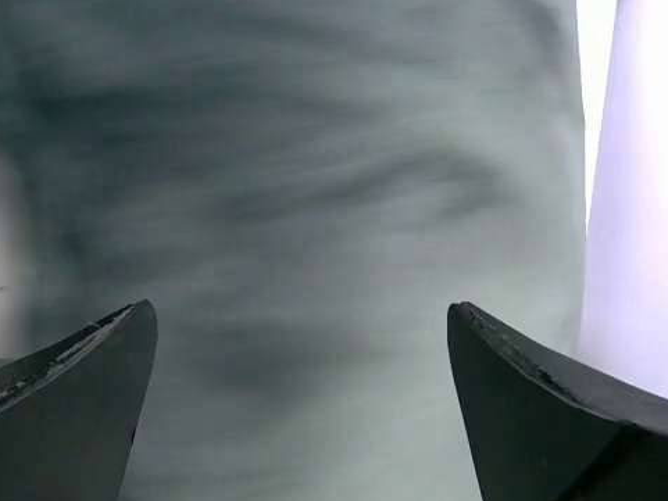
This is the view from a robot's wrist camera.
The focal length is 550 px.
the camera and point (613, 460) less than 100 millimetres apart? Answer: Yes
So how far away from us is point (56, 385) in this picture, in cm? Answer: Roughly 9.2 centimetres
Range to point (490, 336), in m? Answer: Roughly 0.114 metres
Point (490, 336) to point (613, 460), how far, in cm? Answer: Roughly 4.8 centimetres
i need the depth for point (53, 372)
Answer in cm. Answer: Roughly 9.3 centimetres
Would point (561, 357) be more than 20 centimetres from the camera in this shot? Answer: No
